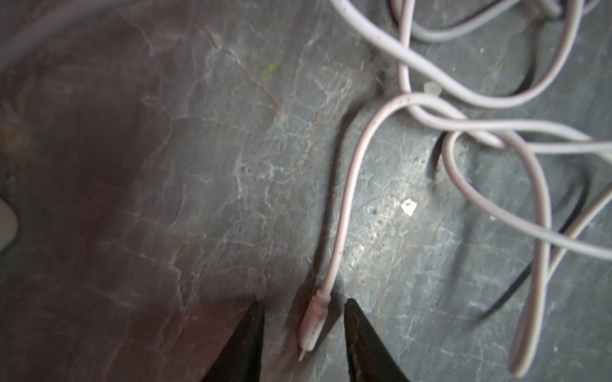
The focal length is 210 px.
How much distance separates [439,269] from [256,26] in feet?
0.427

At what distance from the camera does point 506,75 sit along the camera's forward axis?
0.097 metres

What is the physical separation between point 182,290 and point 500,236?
5.94 inches

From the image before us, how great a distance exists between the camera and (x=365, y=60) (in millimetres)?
90

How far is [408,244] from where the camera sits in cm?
10.1

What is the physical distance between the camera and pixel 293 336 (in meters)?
0.101

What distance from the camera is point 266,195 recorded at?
93mm

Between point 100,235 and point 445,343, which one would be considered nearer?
point 100,235

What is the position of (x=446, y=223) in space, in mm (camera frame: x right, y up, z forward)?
(68, -15, 102)

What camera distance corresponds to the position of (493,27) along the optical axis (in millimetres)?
94

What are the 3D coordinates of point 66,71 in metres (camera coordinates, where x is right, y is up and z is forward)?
(-0.089, 0.042, 0.081)

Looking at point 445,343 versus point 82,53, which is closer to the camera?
point 82,53

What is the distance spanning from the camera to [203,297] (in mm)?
95

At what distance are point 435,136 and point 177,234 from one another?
120 mm

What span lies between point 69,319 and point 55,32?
107mm

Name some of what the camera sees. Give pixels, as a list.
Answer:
- cable plug (313, 322)

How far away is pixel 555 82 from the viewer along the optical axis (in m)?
0.099
